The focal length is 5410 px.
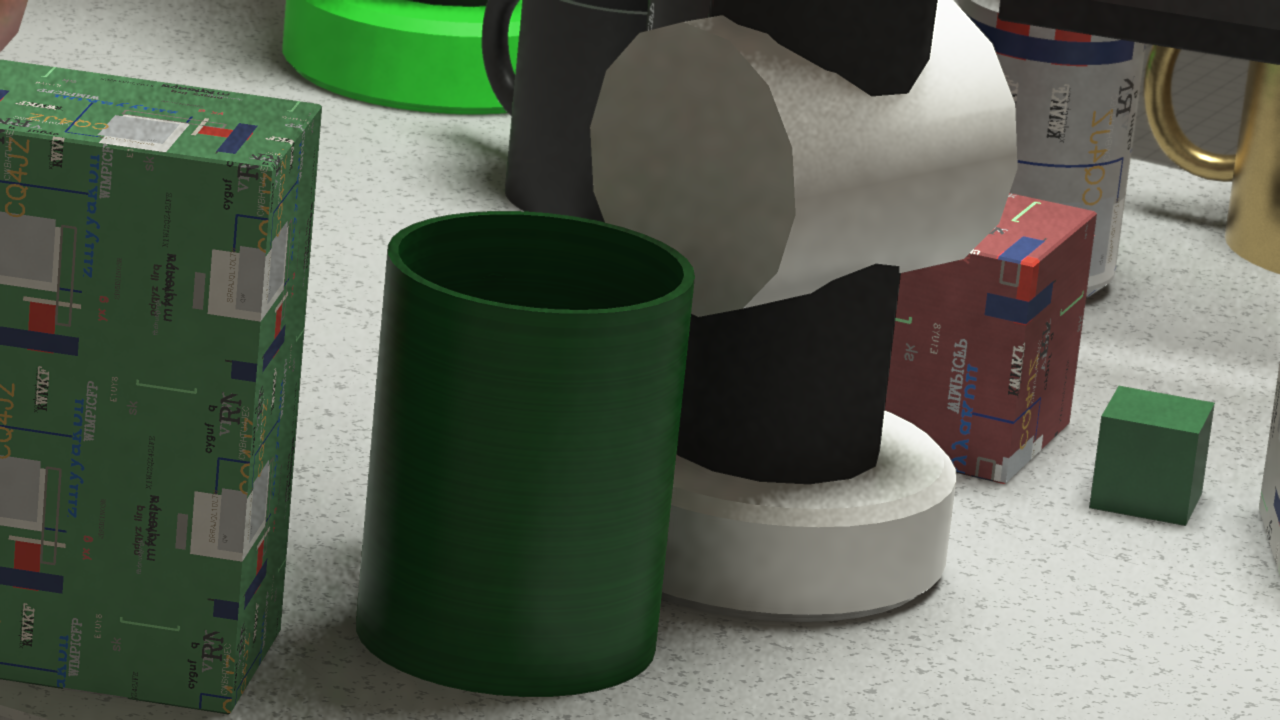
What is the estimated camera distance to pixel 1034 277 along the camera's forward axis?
5.417 ft

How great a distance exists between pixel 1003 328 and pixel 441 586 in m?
0.256

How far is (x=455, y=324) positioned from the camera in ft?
4.759

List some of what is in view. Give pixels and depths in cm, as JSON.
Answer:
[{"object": "mug", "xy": [523, 452], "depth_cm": 145.6}]

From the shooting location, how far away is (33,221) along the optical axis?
141.3 centimetres

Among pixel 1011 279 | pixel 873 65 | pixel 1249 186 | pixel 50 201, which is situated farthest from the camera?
pixel 1249 186

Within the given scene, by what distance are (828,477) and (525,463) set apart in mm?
133

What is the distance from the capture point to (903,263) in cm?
155.5

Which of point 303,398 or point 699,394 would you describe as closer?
point 699,394

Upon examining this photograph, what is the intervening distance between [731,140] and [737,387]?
7.9 cm

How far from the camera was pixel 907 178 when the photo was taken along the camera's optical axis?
1.526 meters

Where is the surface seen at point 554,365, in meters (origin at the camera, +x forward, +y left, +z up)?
(1.448, 0.023, -0.001)

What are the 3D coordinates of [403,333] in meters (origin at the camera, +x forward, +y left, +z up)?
(1.466, 0.064, 0.007)

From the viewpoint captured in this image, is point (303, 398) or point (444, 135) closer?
point (303, 398)

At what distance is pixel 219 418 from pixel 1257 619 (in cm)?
34.0

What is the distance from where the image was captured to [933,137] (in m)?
1.532

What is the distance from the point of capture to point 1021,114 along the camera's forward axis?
71.28 inches

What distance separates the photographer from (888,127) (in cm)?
151.9
